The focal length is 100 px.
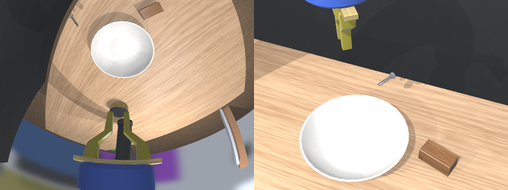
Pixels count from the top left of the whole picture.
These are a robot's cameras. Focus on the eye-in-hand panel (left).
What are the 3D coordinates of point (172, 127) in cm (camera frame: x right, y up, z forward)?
(31.6, -22.5, 64.8)

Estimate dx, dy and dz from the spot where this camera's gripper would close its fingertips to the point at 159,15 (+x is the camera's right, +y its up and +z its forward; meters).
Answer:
(0.093, 0.223, 0.062)

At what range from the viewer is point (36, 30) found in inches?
15.28

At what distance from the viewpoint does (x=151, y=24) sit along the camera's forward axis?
217mm

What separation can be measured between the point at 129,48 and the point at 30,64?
33.39 inches

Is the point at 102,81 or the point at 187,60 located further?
the point at 102,81

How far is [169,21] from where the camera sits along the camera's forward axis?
0.666 feet

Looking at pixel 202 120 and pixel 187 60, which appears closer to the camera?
pixel 187 60

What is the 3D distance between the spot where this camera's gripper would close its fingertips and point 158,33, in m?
0.23

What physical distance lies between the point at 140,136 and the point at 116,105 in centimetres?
47.9

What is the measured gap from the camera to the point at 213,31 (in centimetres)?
19.1

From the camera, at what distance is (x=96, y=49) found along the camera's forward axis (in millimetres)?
254

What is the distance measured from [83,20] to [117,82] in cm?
23.7

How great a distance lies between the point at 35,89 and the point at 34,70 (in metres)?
0.36

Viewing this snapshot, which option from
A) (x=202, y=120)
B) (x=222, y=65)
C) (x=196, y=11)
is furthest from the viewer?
(x=202, y=120)

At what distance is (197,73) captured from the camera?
317 millimetres

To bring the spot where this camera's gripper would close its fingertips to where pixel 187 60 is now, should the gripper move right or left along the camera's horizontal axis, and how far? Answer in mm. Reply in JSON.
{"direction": "right", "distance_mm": 210}

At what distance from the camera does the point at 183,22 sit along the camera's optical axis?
7.75 inches

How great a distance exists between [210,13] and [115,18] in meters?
0.27

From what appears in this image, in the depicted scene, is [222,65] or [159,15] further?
[222,65]

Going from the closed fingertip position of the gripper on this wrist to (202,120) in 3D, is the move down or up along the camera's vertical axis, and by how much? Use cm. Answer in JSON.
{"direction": "down", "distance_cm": 56.1}

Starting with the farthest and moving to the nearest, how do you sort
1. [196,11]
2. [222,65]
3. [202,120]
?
1. [202,120]
2. [222,65]
3. [196,11]

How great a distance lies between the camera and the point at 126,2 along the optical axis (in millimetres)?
177

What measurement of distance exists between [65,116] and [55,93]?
22.8cm

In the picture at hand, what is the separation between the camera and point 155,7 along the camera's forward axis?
164 mm

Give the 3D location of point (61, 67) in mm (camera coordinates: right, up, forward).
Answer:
(-240, 100, 320)

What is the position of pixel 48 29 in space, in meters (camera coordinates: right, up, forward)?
(-0.611, 0.509, 0.527)
